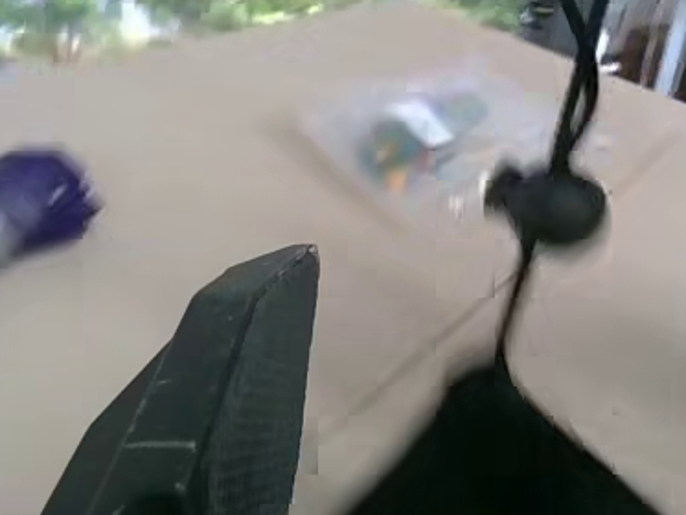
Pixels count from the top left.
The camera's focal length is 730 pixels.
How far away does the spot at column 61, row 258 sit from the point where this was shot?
0.39 m
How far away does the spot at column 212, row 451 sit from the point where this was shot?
0.06 m
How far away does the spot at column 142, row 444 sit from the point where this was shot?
0.06 m
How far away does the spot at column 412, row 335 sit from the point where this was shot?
0.36 m
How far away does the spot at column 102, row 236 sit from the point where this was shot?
0.41 m
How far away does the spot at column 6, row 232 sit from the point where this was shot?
0.37 m
